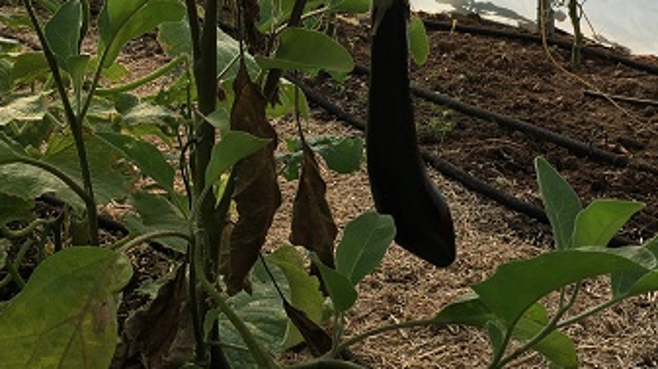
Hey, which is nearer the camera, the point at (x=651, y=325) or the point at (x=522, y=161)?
point at (x=651, y=325)
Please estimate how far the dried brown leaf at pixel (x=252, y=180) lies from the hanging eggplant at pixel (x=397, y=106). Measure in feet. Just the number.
0.4
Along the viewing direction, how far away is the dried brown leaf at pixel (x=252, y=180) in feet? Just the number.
3.6
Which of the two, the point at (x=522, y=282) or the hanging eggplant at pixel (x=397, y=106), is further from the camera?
hanging eggplant at pixel (x=397, y=106)
